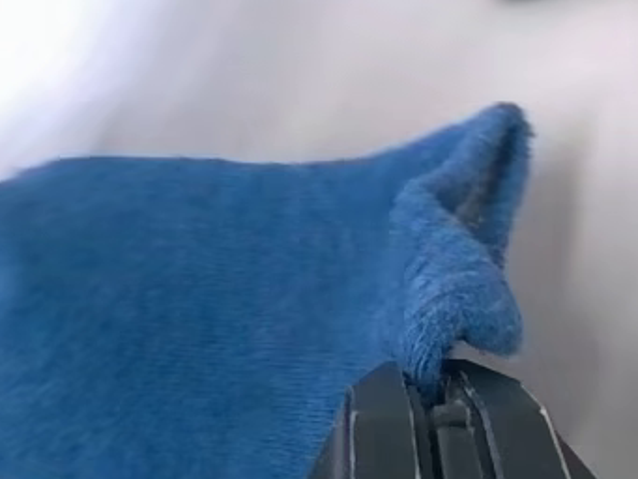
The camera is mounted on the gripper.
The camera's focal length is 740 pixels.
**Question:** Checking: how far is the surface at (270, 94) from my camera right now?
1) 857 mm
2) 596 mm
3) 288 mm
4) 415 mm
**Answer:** 3) 288 mm

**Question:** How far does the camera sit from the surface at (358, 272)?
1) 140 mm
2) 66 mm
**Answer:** 1) 140 mm

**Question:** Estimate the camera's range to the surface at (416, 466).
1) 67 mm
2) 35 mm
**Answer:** 1) 67 mm

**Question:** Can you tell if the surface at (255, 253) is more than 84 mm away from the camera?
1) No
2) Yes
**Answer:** 2) Yes

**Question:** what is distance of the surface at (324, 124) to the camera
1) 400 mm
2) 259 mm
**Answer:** 2) 259 mm

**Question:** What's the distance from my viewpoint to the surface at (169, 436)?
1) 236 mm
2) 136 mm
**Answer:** 2) 136 mm

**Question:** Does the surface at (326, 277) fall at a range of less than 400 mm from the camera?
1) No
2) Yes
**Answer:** 2) Yes

